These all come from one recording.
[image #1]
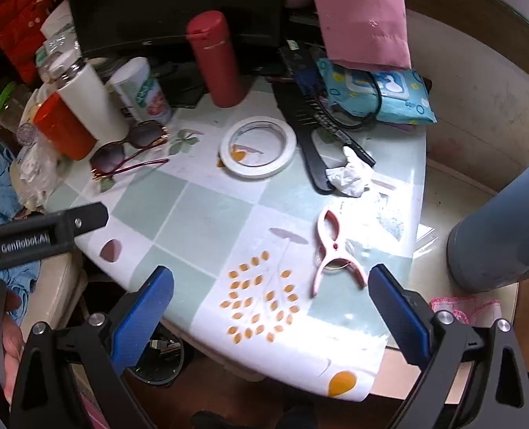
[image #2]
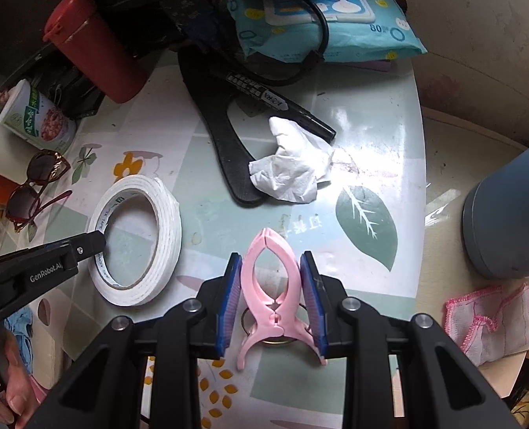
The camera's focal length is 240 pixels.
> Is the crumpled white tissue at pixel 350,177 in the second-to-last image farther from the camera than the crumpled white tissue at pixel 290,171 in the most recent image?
Yes
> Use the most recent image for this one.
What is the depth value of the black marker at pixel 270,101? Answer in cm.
18.0 centimeters
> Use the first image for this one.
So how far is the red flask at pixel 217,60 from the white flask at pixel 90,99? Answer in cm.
21.3 centimeters
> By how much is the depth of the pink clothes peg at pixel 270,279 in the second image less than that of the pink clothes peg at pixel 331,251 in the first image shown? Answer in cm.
8.7 centimeters
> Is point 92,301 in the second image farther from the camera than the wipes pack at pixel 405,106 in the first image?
No
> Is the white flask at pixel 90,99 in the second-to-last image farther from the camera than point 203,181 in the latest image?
Yes
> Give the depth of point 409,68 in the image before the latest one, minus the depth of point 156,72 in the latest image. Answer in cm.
-3.5 centimeters
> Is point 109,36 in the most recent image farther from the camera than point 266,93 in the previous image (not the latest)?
No
